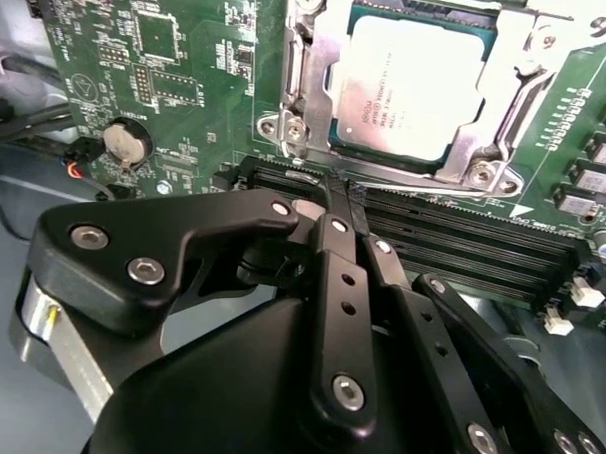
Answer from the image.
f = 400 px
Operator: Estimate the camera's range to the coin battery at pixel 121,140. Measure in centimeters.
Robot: The depth is 17.6 centimeters.
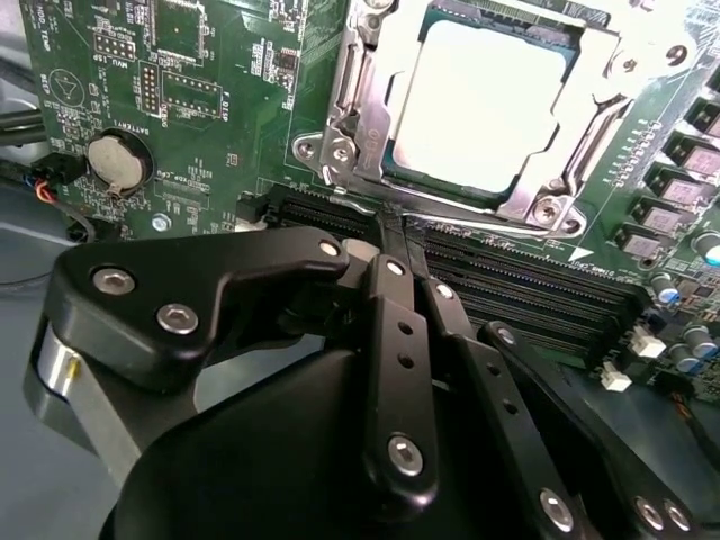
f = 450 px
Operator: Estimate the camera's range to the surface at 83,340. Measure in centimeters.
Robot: The depth is 6.7 centimeters.
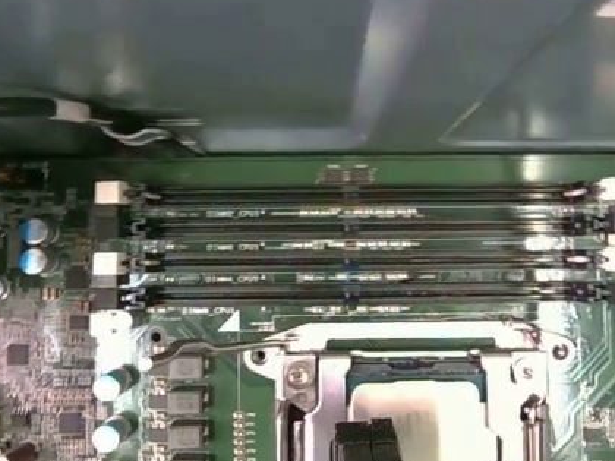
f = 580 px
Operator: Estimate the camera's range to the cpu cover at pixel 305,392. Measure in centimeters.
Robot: The depth is 17.7 centimeters.
